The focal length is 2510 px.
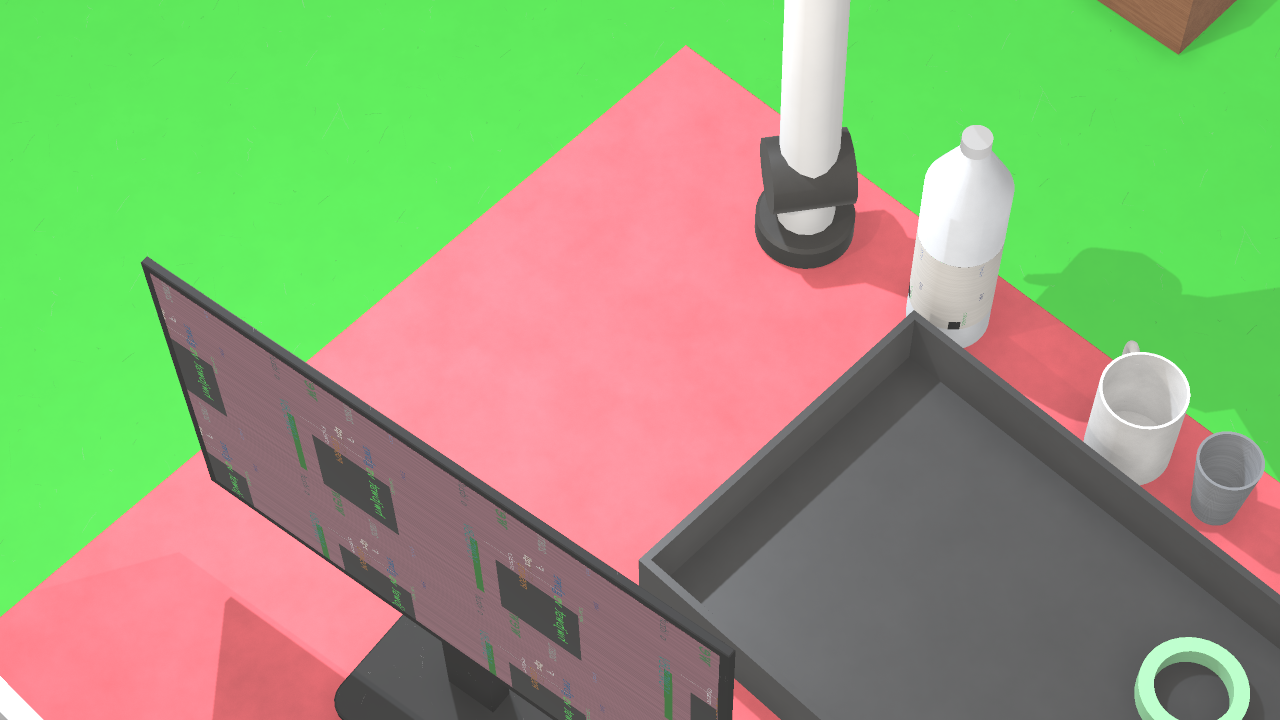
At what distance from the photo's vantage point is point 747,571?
2.486 metres

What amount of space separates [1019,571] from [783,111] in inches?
20.30

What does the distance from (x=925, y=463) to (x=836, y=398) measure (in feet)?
0.380

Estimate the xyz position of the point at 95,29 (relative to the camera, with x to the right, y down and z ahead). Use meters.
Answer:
(-0.861, -0.523, 3.965)

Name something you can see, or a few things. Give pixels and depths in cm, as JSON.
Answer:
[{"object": "cup", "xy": [1224, 476], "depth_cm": 251.3}, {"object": "mug", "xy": [1141, 403], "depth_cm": 255.8}]

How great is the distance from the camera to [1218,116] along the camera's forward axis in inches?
151.49

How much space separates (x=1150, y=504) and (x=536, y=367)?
644 millimetres

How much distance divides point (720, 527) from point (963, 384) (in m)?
0.294

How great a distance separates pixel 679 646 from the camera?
76.29 inches

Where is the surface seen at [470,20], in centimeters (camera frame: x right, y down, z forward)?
(-26.8, -53.7, 396.5)

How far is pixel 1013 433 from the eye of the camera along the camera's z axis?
2.554 metres

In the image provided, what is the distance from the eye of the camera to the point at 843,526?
251.1 cm

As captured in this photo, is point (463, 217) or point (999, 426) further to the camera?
point (463, 217)

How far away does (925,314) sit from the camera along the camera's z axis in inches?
101.78

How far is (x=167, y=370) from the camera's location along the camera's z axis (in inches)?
142.89

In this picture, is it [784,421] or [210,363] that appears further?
[784,421]

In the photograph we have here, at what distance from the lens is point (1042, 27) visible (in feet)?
12.939

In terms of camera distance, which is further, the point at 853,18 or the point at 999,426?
the point at 853,18
